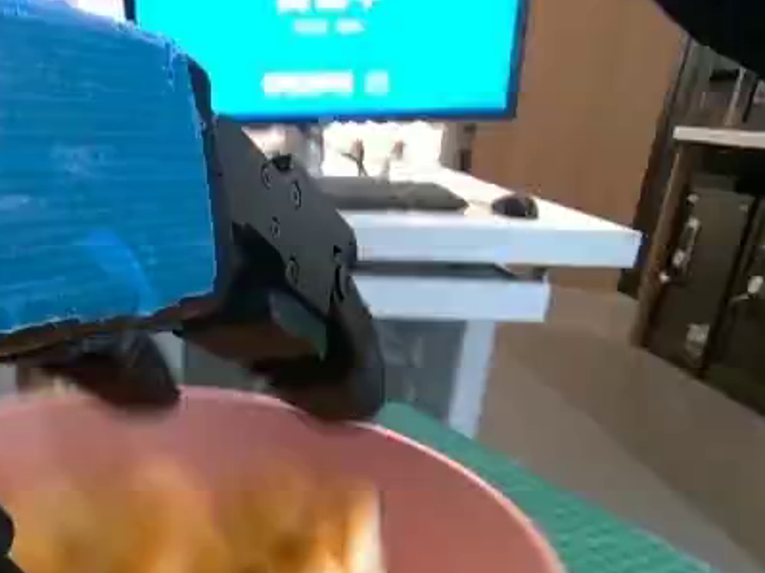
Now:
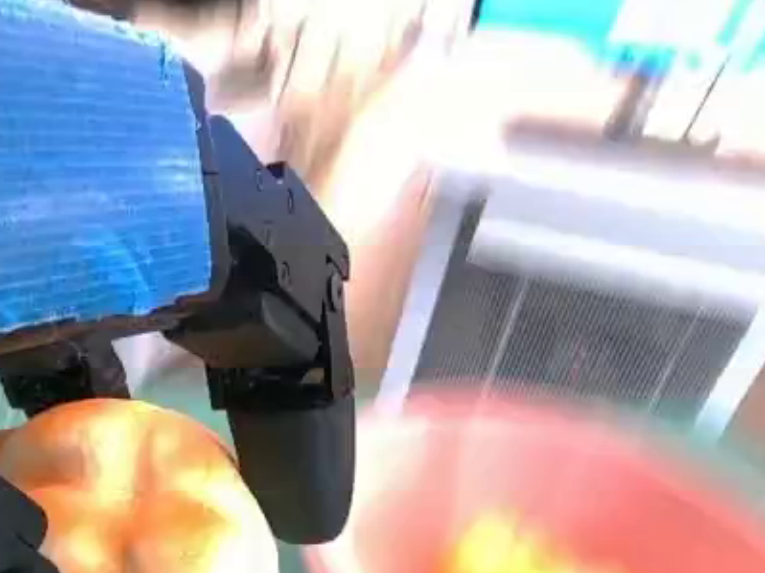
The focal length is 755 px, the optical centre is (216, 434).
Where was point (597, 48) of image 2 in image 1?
[258, 99]
